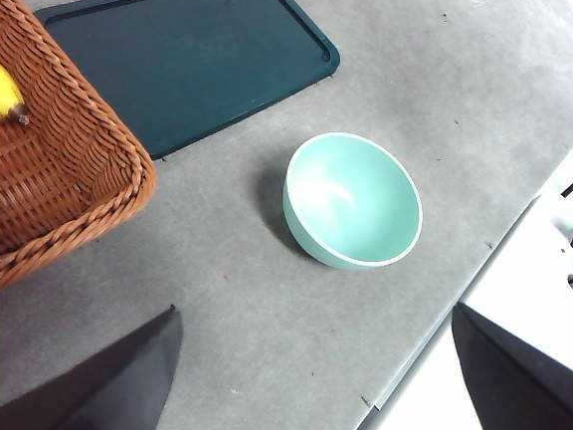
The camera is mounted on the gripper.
Question: my fingertips and the basket at (74,174), less than 16 inches apart? True or false?
Answer: true

